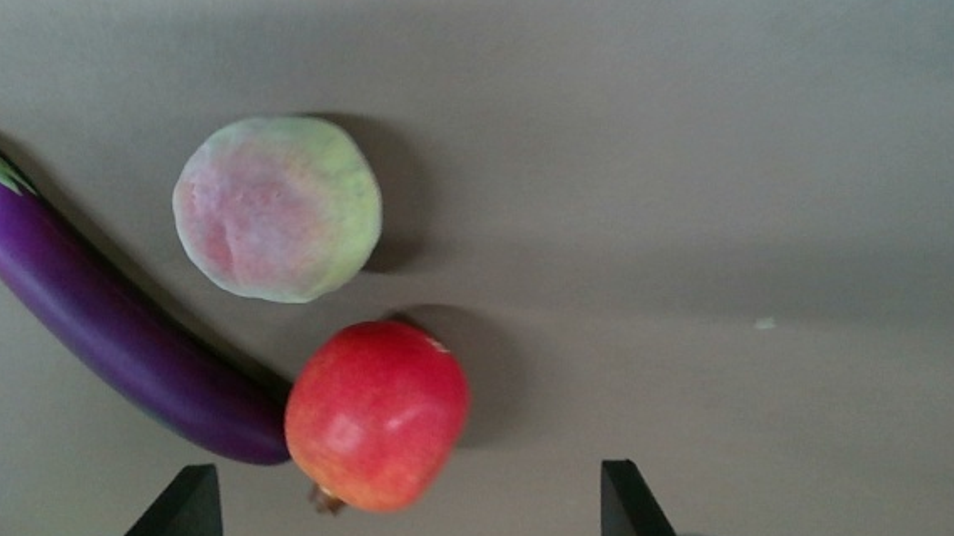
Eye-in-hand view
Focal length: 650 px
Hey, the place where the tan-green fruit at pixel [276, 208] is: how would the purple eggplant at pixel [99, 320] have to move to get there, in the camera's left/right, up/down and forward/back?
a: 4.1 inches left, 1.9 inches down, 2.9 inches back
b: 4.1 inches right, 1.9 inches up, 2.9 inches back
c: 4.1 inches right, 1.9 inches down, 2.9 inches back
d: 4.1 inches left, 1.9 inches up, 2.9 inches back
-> b
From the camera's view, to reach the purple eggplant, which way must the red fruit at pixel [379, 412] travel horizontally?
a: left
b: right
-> a
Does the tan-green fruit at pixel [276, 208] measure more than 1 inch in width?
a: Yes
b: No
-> a
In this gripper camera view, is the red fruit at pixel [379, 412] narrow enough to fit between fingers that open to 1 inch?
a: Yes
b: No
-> b
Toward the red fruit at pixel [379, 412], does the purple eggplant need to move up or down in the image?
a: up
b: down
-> b
